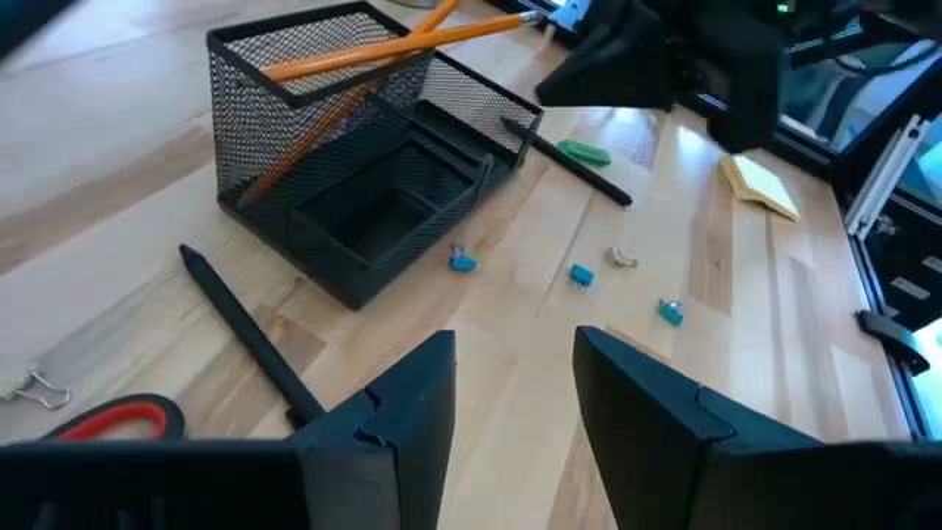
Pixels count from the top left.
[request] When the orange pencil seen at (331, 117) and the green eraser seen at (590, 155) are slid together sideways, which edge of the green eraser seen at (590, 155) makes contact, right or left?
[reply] Left
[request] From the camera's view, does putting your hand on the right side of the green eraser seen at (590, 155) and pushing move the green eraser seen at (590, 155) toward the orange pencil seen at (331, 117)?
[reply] Yes
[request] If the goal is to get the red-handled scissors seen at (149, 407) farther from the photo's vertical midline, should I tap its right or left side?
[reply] Right
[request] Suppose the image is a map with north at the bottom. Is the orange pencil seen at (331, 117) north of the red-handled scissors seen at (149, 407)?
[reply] No
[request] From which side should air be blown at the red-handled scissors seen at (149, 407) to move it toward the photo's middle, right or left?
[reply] Left
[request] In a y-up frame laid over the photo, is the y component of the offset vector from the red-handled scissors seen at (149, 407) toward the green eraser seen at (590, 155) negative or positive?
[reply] Positive
